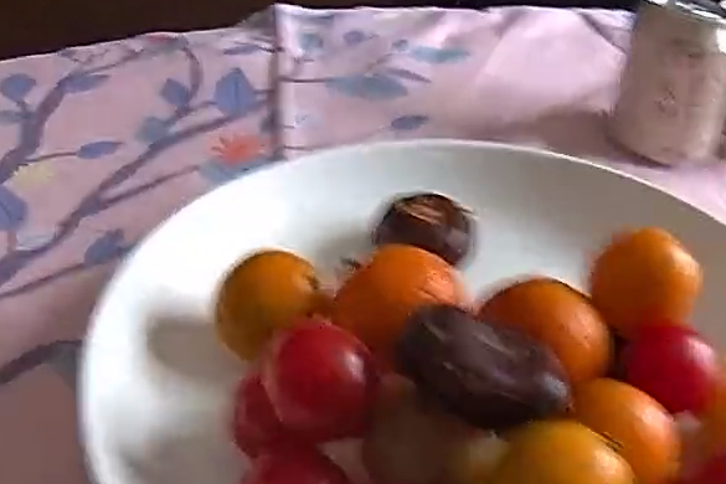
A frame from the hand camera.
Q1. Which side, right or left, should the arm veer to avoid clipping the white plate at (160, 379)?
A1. right

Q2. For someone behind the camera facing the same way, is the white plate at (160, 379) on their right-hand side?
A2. no

